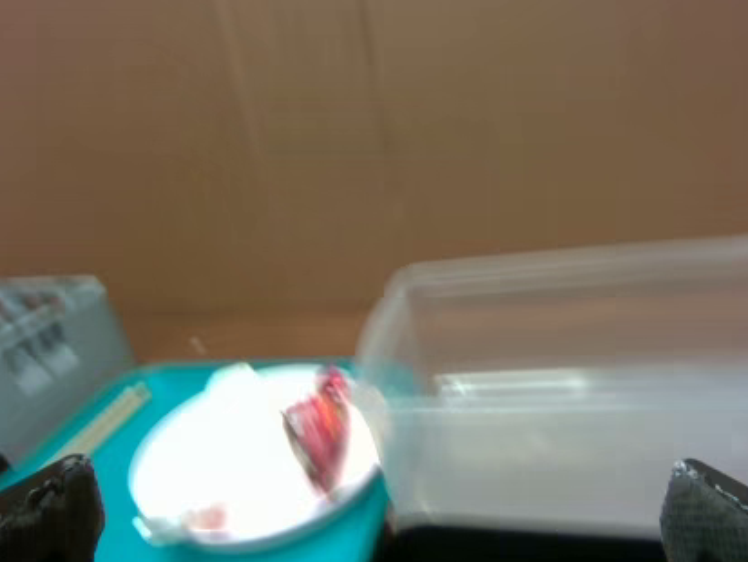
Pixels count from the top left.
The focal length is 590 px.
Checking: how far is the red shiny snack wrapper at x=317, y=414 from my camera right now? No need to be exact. Depth: 45 cm.
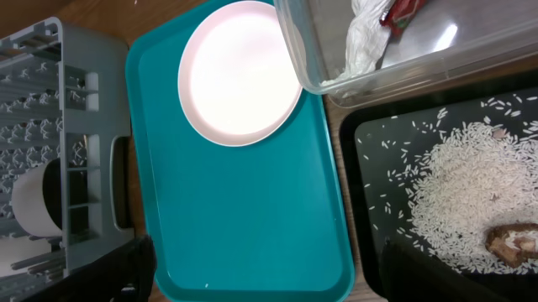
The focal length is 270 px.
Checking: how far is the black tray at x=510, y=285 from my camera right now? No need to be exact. Depth: 25 cm.
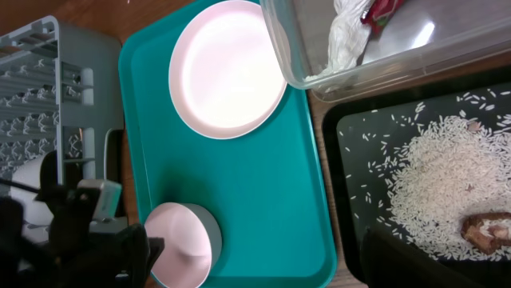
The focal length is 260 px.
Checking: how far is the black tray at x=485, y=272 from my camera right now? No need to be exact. Depth: 25 cm.
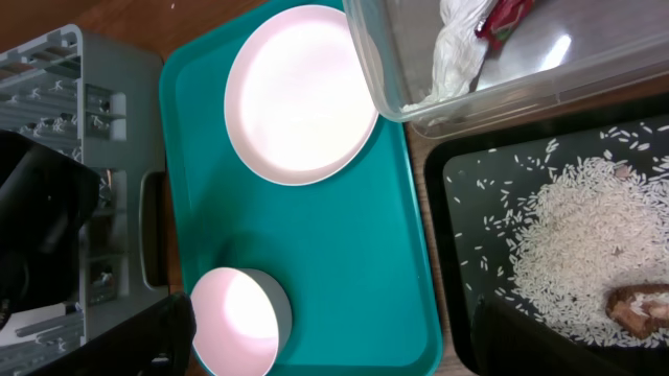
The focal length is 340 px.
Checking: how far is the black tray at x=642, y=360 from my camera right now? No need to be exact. Depth: 24 cm.
